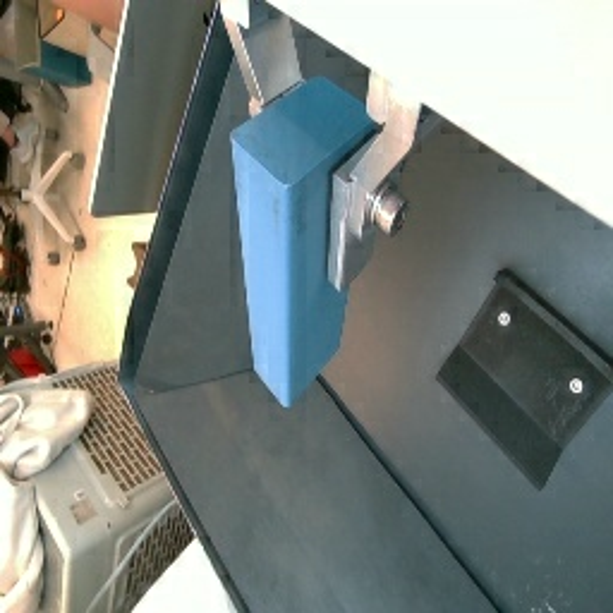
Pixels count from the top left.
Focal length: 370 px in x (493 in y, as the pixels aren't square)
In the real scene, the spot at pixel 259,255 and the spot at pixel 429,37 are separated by 75 mm, point to point.
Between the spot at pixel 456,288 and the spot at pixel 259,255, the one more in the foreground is the spot at pixel 259,255.
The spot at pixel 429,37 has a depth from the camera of 70 mm.
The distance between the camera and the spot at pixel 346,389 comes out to 494 mm.
